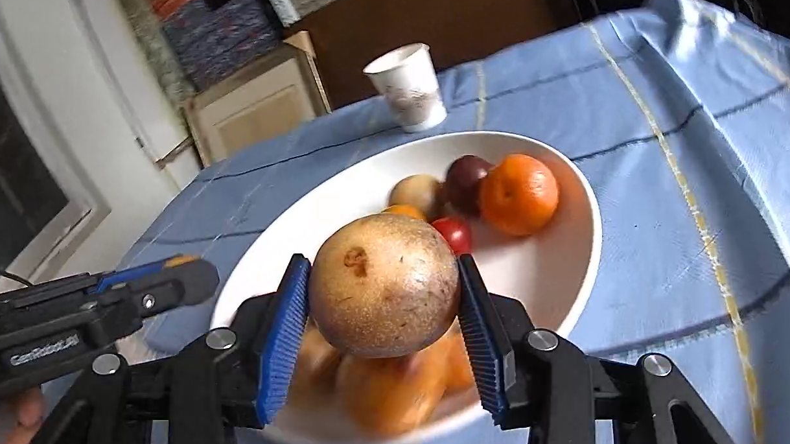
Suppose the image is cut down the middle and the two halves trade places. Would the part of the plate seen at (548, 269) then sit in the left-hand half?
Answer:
yes
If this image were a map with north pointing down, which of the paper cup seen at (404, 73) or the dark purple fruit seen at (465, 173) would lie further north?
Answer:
the dark purple fruit
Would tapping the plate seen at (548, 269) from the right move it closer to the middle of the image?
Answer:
yes
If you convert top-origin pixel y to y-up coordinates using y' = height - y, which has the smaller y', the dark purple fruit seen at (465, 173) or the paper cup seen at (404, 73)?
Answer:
the dark purple fruit
